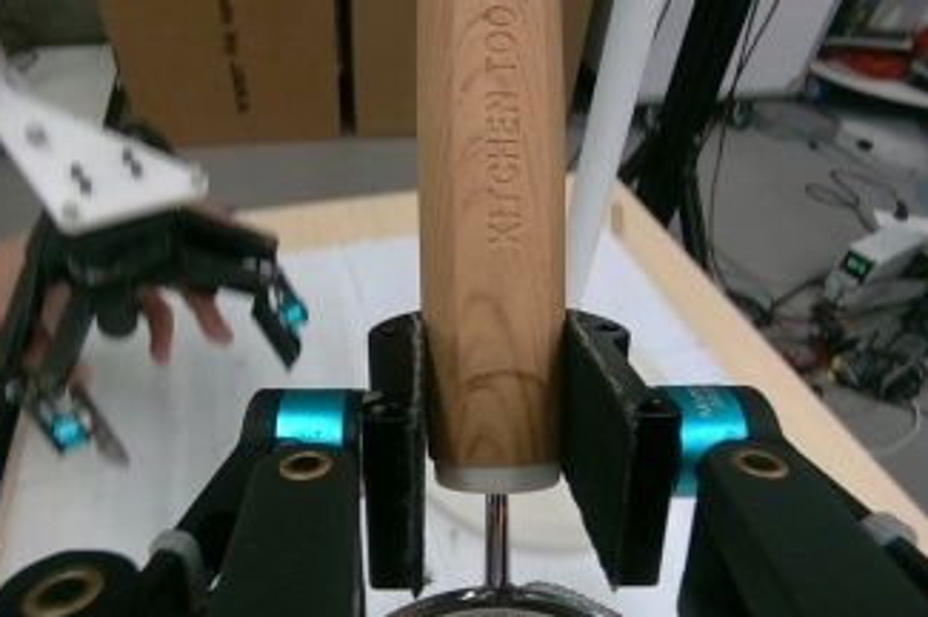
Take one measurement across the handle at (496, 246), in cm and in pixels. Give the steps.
Actual size ≈ 2.2 cm
Edges: (422, 247), (562, 246)
Size in the image = √((562 − 422)² + (247 − 246)²) = 140 px
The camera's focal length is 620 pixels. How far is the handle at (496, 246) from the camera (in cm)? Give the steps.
Depth = focal length × actual size ÷ size in the image = 620 × 2.2 ÷ 140 = 9.7 cm
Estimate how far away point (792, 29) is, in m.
2.068
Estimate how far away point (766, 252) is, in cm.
166.6
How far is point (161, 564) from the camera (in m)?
0.062
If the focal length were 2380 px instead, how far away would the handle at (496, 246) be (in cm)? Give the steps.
Depth = focal length × actual size ÷ size in the image = 2380 × 2.2 ÷ 140 = 37.4 cm
